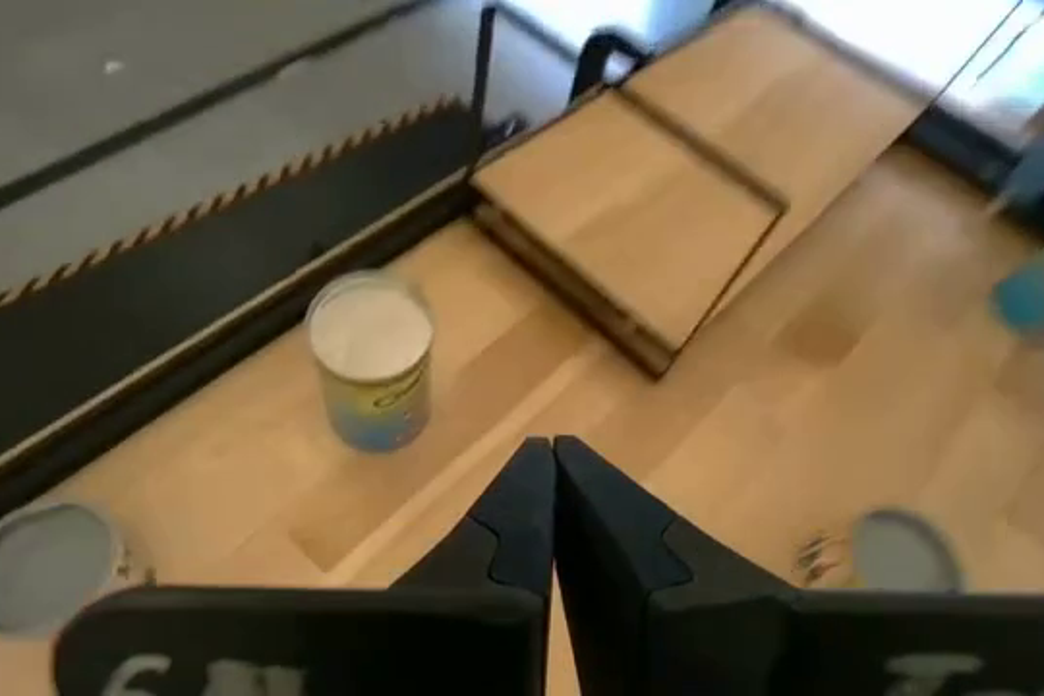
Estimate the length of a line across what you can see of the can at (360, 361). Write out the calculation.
True size ≈ 5.7 cm
Endpoints: (316, 361), (428, 361)
Apparent size = 428 − 316 = 112 px
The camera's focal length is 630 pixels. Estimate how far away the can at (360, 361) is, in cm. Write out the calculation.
Depth = focal length × true size ÷ apparent size = 630 × 5.7 ÷ 112 = 32.1 cm
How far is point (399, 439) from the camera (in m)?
0.388
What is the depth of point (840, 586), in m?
0.349
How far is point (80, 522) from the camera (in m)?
0.311
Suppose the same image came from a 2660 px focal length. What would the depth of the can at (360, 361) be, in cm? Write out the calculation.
Depth = focal length × true size ÷ apparent size = 2660 × 5.7 ÷ 112 = 135.4 cm
